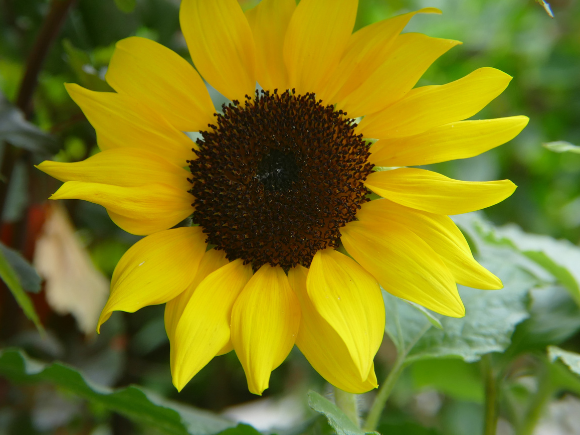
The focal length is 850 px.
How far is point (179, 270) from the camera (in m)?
0.236
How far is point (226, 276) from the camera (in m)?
0.238
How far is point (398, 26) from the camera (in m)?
0.238
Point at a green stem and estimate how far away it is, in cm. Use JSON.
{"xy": [391, 384], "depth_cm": 25.2}
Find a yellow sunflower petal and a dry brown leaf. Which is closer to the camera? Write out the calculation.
Yellow sunflower petal: pixel (447, 142), depth ≈ 23.5 cm
Dry brown leaf: pixel (69, 271), depth ≈ 30.5 cm
Compare the depths: 23.5 < 30.5
Closer: yellow sunflower petal
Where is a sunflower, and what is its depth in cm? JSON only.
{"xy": [286, 179], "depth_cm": 25.5}
